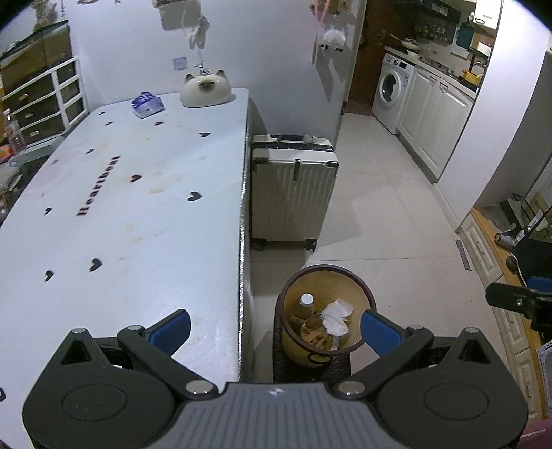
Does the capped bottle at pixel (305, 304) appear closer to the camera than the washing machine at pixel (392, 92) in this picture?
yes
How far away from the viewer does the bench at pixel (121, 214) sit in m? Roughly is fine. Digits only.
0.43
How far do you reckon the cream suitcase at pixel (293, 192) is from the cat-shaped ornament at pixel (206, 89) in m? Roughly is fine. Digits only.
0.54
